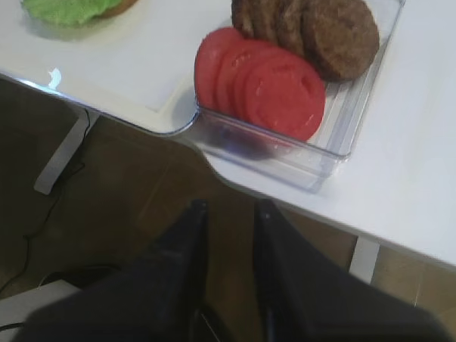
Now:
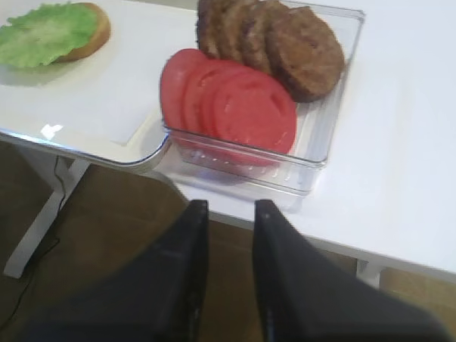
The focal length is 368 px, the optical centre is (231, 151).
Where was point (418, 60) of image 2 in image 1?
[455, 44]
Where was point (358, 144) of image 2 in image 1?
[379, 131]
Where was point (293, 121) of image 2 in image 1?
[321, 104]
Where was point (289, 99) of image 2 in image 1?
[319, 80]
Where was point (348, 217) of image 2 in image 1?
[360, 202]
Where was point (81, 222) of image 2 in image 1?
[104, 149]
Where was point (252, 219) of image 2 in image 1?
[271, 196]
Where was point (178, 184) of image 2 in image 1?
[206, 154]
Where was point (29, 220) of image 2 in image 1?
[56, 143]
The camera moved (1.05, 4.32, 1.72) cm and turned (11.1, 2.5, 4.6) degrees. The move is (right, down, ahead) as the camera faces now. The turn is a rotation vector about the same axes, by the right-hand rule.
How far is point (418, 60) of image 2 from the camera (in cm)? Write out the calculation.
In image 1: (455, 44)
Lens distortion: small
Corrected for the turn = (455, 44) rotated by (-11.1, -2.5, -4.6) degrees = (419, 104)
Parallax in y = 104 - 60 = 44 px
Pixels from centre = 104 - 151 = -47 px
Depth = (focal length × move down - pixels from centre × move ahead) / parallax = (368 × 4.32 - (-47) × 1.72) / 44 = (1589.76 - (-80.84)) / 44 = 1670.6 / 44 = 38.0 cm
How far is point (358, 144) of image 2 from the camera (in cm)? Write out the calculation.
In image 1: (379, 131)
Lens distortion: small
Corrected for the turn = (379, 131) rotated by (-11.1, -2.5, -4.6) degrees = (362, 191)
Parallax in y = 191 - 144 = 47 px
Pixels from centre = 191 - 151 = 40 px
Depth = (focal length × move down - pixels from centre × move ahead) / parallax = (368 × 4.32 - 40 × 1.72) / 47 = (1589.76 - 68.8) / 47 = 1520.96 / 47 = 32.4 cm
